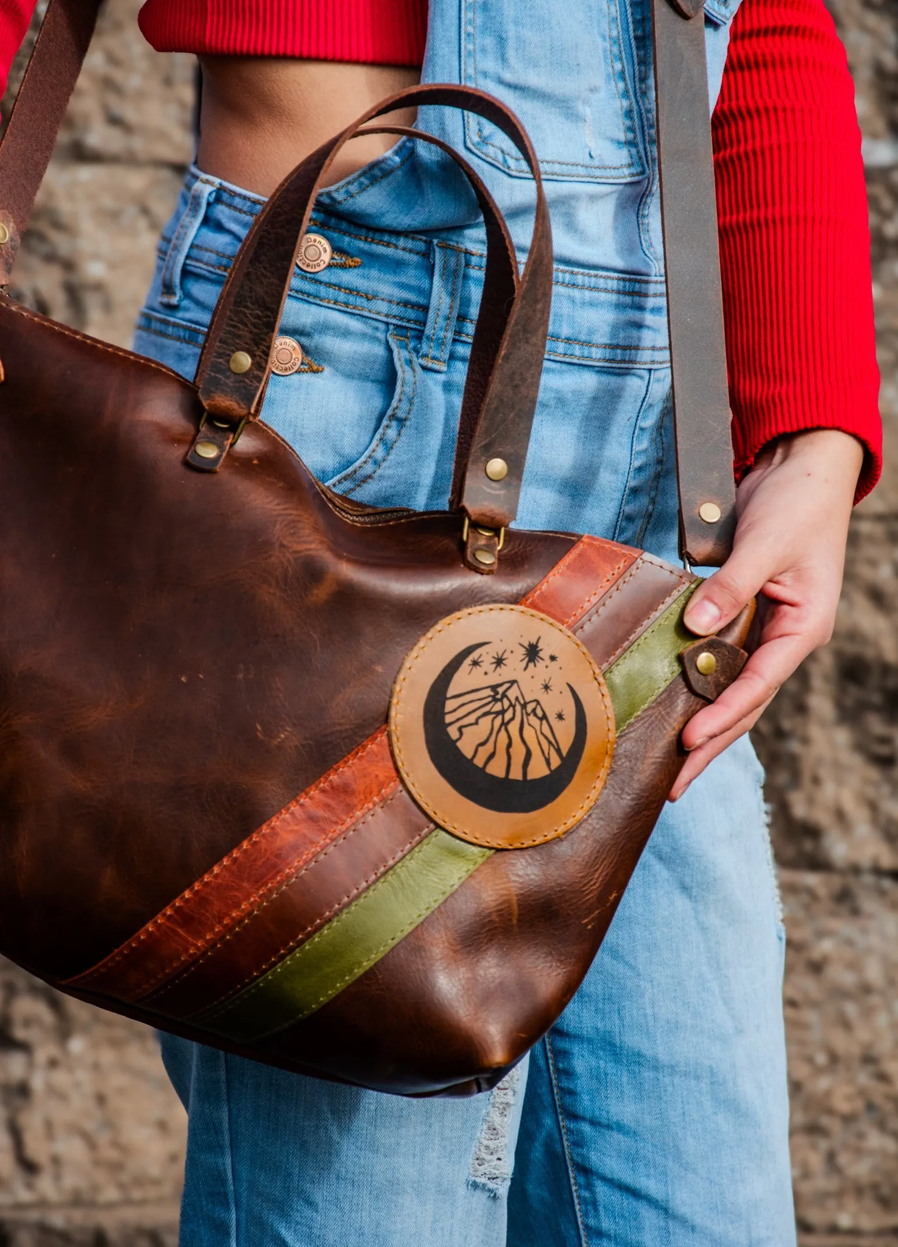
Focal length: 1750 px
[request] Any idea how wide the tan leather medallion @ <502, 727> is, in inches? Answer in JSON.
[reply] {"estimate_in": 3.9}
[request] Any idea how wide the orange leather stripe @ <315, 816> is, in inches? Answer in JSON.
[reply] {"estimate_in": 0.8}
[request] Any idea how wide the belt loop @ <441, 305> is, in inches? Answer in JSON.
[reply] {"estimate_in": 0.5}
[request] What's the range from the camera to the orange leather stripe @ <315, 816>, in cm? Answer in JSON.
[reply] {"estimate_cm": 70.5}
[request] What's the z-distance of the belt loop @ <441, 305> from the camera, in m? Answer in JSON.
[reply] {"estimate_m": 0.788}
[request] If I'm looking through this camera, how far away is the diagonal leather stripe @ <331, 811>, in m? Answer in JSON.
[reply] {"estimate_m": 0.707}
